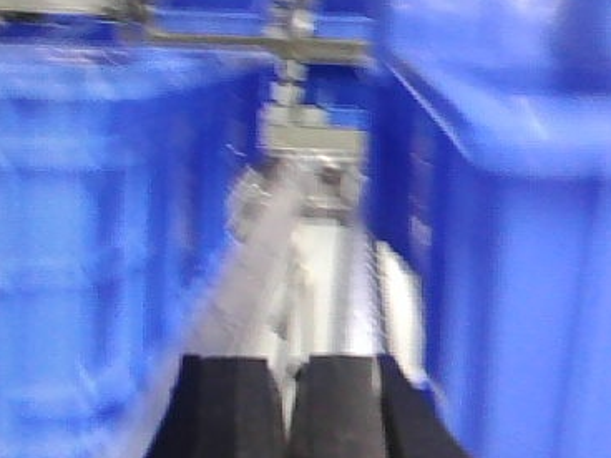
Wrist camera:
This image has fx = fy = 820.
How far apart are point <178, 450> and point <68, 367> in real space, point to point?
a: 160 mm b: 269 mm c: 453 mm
b: 269 mm

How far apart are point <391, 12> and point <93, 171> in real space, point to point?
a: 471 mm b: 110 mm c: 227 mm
a: 471 mm

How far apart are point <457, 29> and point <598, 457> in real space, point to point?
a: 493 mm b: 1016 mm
a: 493 mm

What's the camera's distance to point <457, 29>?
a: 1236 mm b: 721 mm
b: 721 mm

